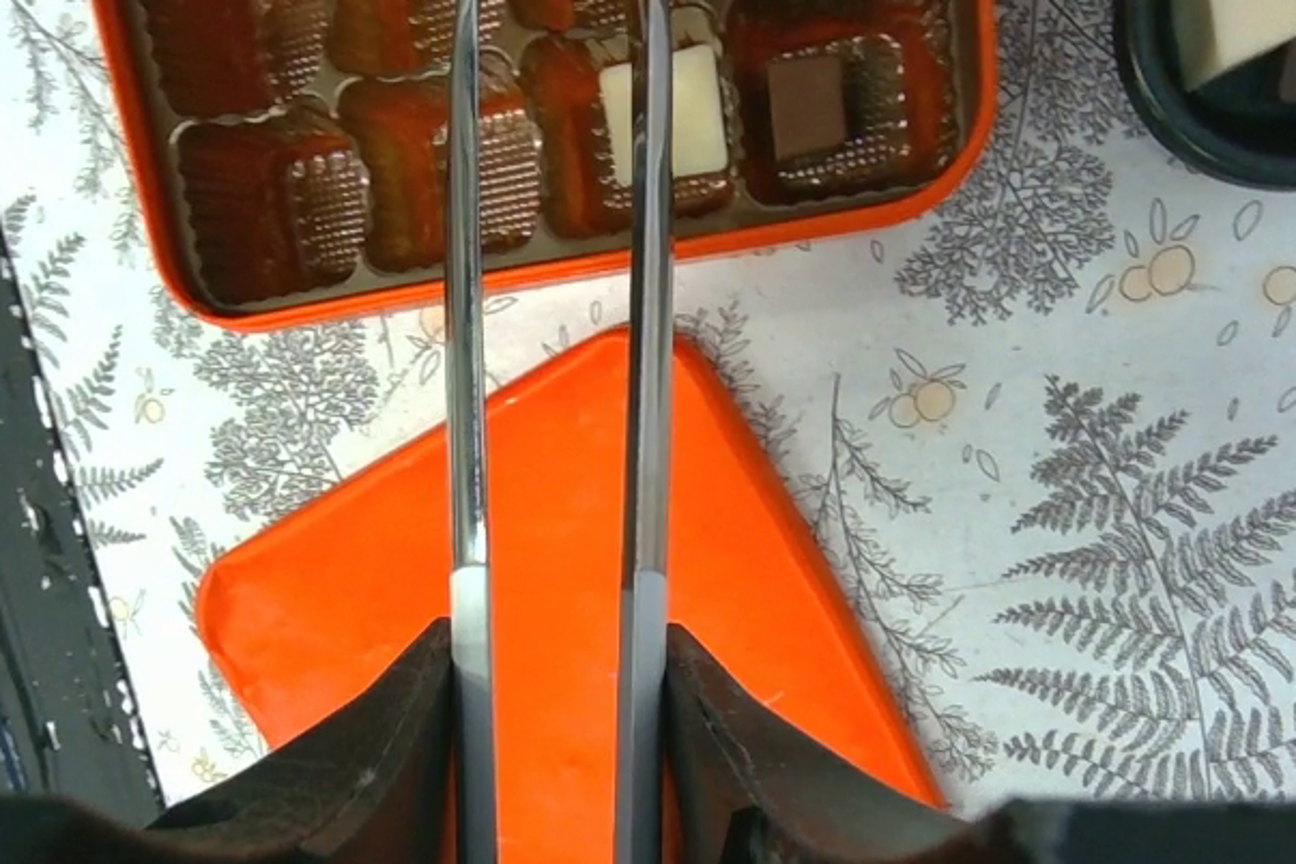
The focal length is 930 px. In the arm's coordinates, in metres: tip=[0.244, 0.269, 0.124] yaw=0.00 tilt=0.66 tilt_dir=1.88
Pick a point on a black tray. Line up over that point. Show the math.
Black tray: pixel (1275, 145)
Going straight down, the gripper lands at: (657, 493)
Offset right in the image ≈ 0.129 m
Offset up in the image ≈ 0.083 m
Image right, in the arm's axes = (cos(yaw), sin(yaw)) = (cos(0.00), sin(0.00)) = (1.000, 0.000)
Image up, in the arm's axes = (-sin(yaw), cos(yaw)) = (0.000, 1.000)
Move = offset right · image right + offset up · image up = 0.129 · (1.000, 0.000) + 0.083 · (0.000, 1.000) = (0.129, 0.083) m
Goal = tip + move = (0.244, 0.269) + (0.129, 0.083) = (0.373, 0.352) m
Distance to move = √(0.129² + 0.083²) = 0.153 m
Lined up before the move (within 0.02 m)? 0.153 ≥ 0.02, so no
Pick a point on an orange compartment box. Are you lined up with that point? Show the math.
Orange compartment box: pixel (280, 102)
Going straight down, the gripper lands at: (657, 493)
Offset right in the image ≈ -0.088 m
Offset up in the image ≈ 0.098 m
Image right, in the arm's axes = (cos(yaw), sin(yaw)) = (cos(0.00), sin(0.00)) = (1.000, 0.000)
Image up, in the arm's axes = (-sin(yaw), cos(yaw)) = (0.000, 1.000)
Move = offset right · image right + offset up · image up = -0.088 · (1.000, 0.000) + 0.098 · (0.000, 1.000) = (-0.088, 0.098) m
Goal = tip + move = (0.244, 0.269) + (-0.088, 0.098) = (0.156, 0.367) m
Distance to move = √((-0.088)² + 0.098²) = 0.132 m
Lined up (within 0.02 m)? 0.132 ≥ 0.02, so no
